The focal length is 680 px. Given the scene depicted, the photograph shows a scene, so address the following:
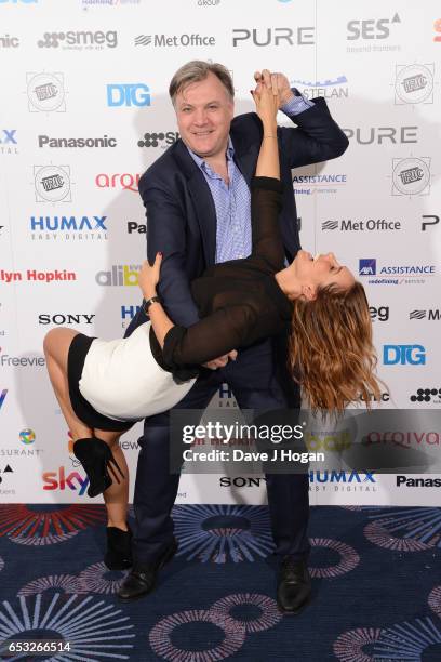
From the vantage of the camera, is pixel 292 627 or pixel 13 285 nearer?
pixel 292 627

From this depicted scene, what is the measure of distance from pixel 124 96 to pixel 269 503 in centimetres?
202

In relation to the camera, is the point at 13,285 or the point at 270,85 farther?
the point at 13,285

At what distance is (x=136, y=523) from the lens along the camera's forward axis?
9.92 ft

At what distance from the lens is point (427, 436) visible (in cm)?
364

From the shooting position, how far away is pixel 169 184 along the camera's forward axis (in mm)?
2736

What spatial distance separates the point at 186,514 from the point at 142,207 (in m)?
1.66

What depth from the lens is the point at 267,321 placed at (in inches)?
97.5

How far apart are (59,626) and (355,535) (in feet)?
4.87

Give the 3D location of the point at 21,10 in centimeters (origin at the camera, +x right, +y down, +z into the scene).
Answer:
(-94, -151, 319)

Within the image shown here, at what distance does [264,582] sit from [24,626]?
1.04 metres

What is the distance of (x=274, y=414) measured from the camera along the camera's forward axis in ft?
9.44

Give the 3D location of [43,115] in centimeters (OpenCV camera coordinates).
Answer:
(-86, -105, 329)

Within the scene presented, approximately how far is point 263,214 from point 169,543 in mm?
1565

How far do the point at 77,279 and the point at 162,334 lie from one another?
1.21 m

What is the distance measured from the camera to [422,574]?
10.0 ft

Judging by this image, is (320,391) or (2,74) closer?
(320,391)

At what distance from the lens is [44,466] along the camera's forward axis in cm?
380

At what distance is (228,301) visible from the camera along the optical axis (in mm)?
2494

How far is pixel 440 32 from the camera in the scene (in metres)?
3.11

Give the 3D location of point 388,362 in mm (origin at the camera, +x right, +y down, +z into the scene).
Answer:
(877, 166, 3529)
